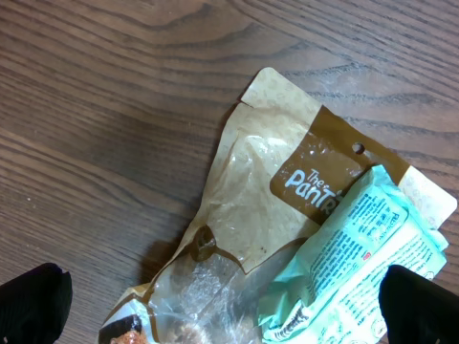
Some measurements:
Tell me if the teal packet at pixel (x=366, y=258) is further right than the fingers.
Yes
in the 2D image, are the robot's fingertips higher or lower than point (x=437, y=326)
In the 2D image, the robot's fingertips appear higher than point (x=437, y=326).
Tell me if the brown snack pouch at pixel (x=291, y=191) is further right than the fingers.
Yes
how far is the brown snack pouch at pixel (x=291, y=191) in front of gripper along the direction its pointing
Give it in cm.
9.2 cm more.
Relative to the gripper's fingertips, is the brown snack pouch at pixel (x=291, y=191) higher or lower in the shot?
The brown snack pouch at pixel (x=291, y=191) is higher in the shot.
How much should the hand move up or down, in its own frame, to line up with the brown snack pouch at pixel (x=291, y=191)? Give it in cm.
The gripper should go 2.1 cm down.
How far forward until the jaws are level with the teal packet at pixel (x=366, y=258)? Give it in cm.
Roughly 6.3 cm.
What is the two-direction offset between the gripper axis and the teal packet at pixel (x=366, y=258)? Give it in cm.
Shift 8.6 cm right and 4.7 cm down.
